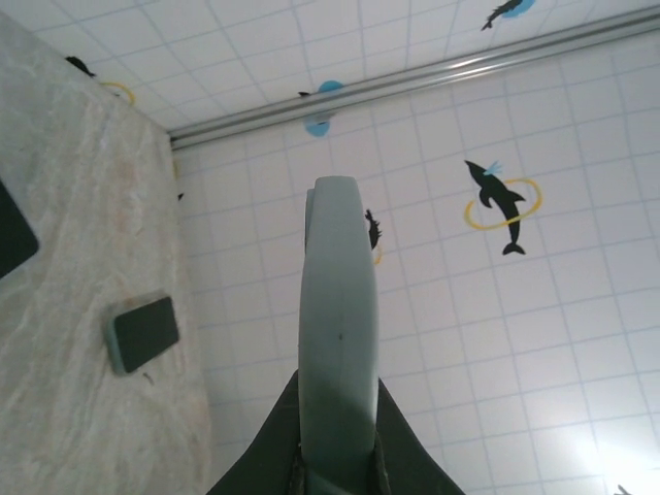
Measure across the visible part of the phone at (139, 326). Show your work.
True span ≈ 6.8 cm
Endpoints: (133, 310), (151, 358)
Span in pixels = sqrt((151 - 133)^2 + (358 - 310)^2) = 51 px
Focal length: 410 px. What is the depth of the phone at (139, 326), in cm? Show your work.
Depth = focal length * true span / span in pixels = 410 * 6.8 / 51 = 54.7 cm
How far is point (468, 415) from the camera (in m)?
0.689
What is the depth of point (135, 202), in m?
0.580
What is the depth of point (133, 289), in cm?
53.3
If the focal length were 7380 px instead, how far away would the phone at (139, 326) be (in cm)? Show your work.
Depth = focal length * true span / span in pixels = 7380 * 6.8 / 51 = 984.0 cm
